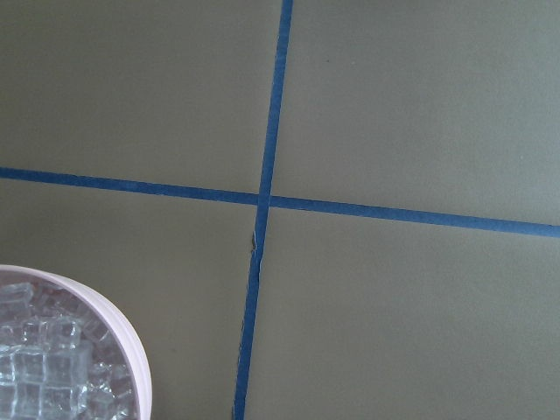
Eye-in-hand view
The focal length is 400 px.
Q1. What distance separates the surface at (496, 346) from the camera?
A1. Approx. 0.346 m

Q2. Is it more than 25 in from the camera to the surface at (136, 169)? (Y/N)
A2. N

